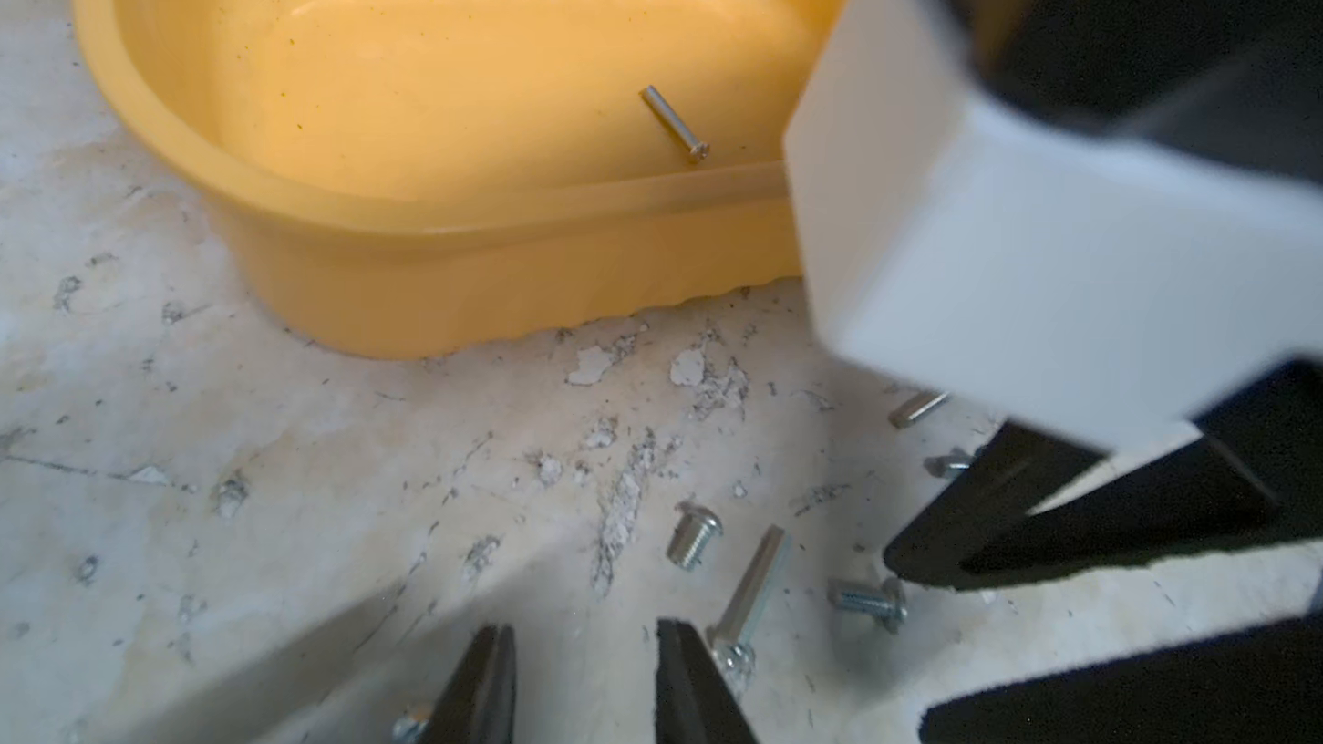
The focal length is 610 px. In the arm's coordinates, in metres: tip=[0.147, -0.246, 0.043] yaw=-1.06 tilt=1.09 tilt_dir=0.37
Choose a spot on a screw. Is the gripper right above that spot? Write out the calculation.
Screw: at (699, 524)
Where the gripper would land: (550, 674)
Gap right in the image: about 0.034 m
Gap up in the image: about 0.030 m
Image right, in the arm's axes = (cos(yaw), sin(yaw)) = (cos(-1.06), sin(-1.06)) = (0.489, -0.872)
Image up, in the arm's axes = (-sin(yaw), cos(yaw)) = (0.872, 0.489)
Move = gap right * image right + gap up * image up = 0.034 * (0.489, -0.872) + 0.030 * (0.872, 0.489) = (0.043, -0.015) m
Target = tip + move = (0.147, -0.246) + (0.043, -0.015) = (0.190, -0.261) m
Distance to move = sqrt(0.043^2 + (-0.015)^2) = 0.046 m
Lined up (within 0.02 m)? 0.046 >= 0.02, so no
